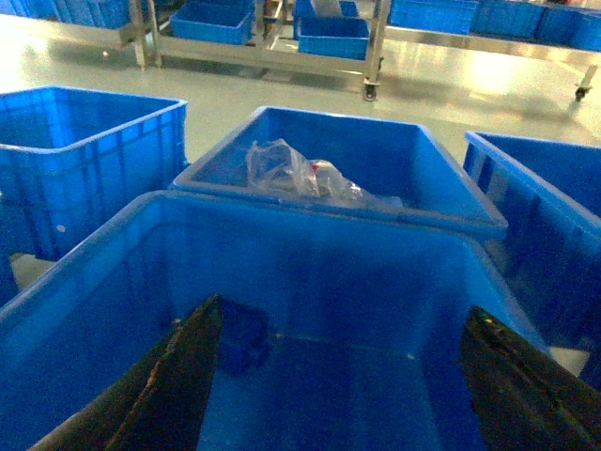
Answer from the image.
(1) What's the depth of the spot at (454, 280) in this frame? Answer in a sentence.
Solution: The z-distance from the camera to the spot at (454, 280) is 35.2 cm.
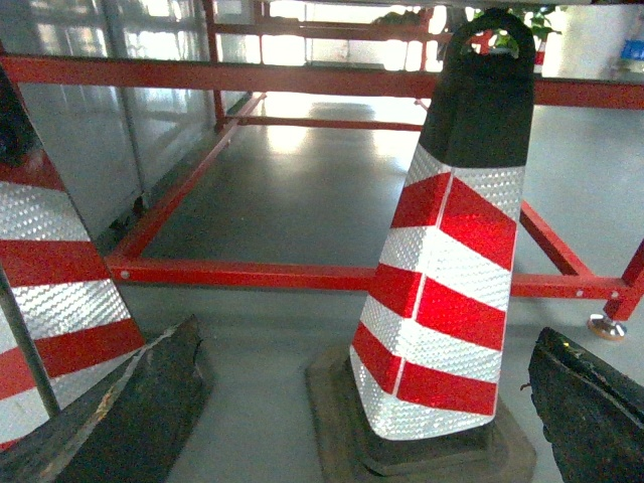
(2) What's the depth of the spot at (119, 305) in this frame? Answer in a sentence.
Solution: The z-distance from the camera to the spot at (119, 305) is 59.8 cm.
